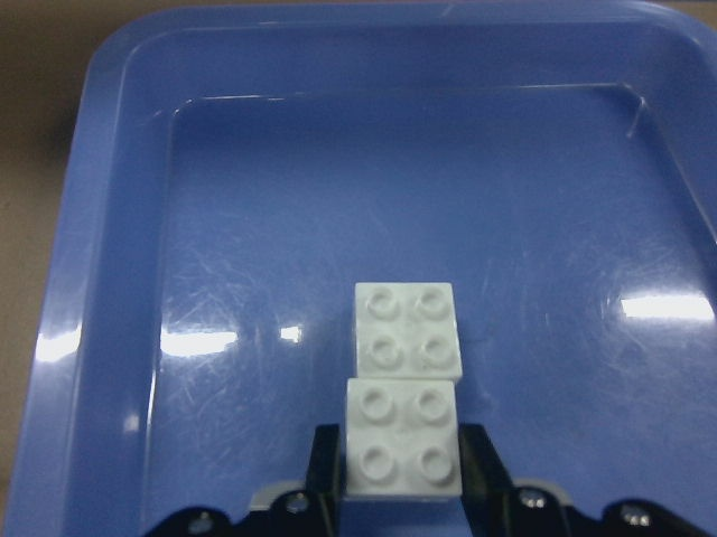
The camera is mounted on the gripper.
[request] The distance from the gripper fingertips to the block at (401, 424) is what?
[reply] 0.018 m
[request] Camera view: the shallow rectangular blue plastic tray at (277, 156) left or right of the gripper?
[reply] left
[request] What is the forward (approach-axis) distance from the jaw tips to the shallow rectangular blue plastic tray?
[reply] 0.071 m
